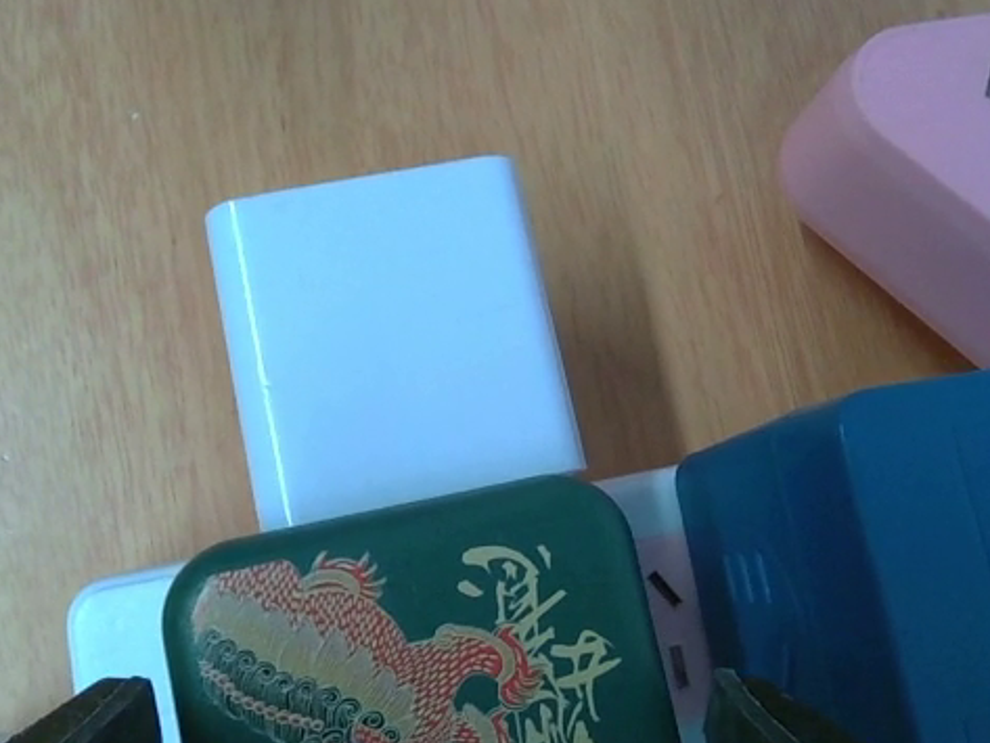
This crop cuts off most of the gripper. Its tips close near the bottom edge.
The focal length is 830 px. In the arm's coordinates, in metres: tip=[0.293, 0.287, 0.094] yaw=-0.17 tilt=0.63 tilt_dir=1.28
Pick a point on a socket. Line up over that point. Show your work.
Socket: at (945, 158)
Where the gripper would land: (430, 720)
Error right in the image ≈ 0.091 m
Error up in the image ≈ 0.087 m
Image right, in the arm's axes = (cos(yaw), sin(yaw)) = (cos(-0.17), sin(-0.17)) = (0.986, -0.169)
Image up, in the arm's axes = (-sin(yaw), cos(yaw)) = (0.169, 0.986)
Move = error right * image right + error up * image up = 0.091 * (0.986, -0.169) + 0.087 * (0.169, 0.986) = (0.104, 0.070) m
New position = tip + move = (0.293, 0.287) + (0.104, 0.070) = (0.397, 0.357) m
Length of the move = sqrt(0.104^2 + 0.070^2) = 0.125 m
Lined up already (within 0.02 m)? 0.125 >= 0.02, so no
